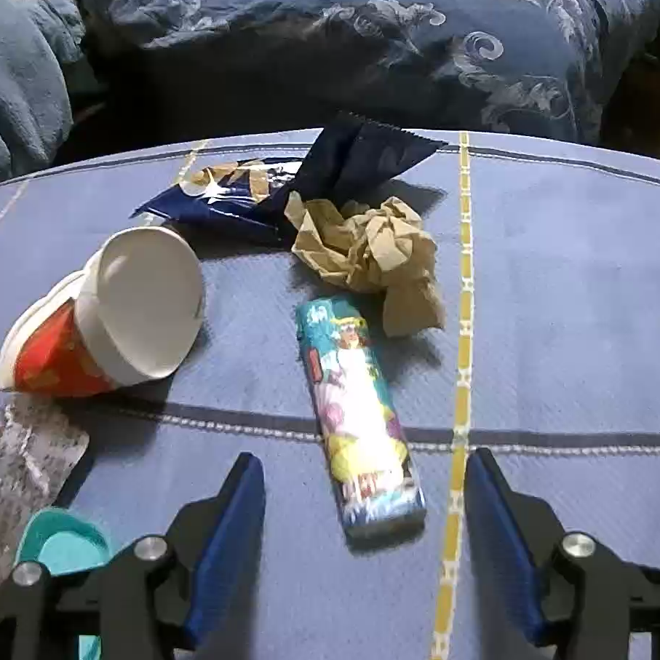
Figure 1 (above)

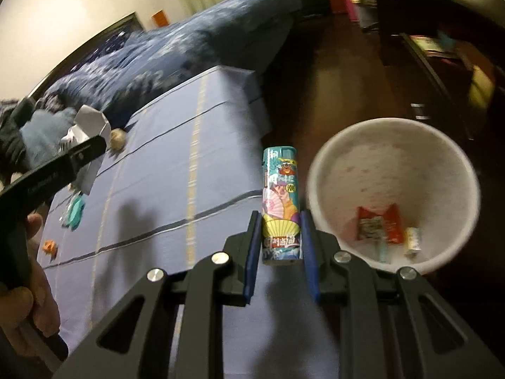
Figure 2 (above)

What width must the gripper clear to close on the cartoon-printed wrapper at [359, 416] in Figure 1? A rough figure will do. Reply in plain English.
roughly 2 cm
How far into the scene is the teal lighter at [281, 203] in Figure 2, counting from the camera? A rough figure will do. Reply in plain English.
I'd say 13 cm.
